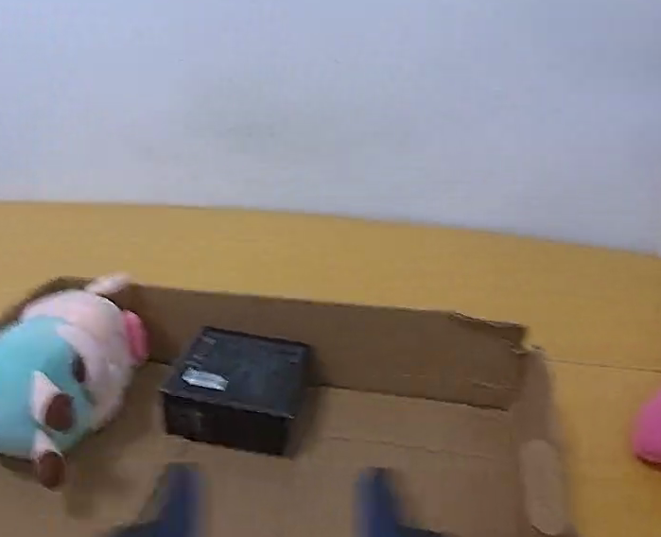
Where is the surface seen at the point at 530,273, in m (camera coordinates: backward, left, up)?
(-0.803, -0.289, -0.004)

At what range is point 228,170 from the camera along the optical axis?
0.97 meters

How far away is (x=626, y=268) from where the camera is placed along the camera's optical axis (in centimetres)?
86.8

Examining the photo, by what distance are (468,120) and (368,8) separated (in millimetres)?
236

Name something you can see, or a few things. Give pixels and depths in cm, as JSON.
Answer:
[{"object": "teal shirt", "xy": [48, 380], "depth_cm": 34.7}, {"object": "black carton", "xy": [239, 389], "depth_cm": 42.6}, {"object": "shallow cardboard box", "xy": [545, 427], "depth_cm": 36.8}]

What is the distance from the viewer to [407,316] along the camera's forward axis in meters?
0.49

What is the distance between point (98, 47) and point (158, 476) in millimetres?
780

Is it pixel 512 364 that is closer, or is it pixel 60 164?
pixel 512 364

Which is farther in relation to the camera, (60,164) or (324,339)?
(60,164)

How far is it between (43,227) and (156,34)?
1.223ft

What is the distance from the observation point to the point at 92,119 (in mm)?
944

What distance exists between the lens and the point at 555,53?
838 millimetres

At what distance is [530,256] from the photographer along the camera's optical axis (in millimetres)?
870

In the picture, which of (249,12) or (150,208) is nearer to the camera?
(249,12)

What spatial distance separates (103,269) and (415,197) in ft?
1.68

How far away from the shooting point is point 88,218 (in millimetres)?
922

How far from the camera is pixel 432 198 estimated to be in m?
0.95

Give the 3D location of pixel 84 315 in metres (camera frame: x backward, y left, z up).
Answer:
(-0.420, 0.190, -0.034)
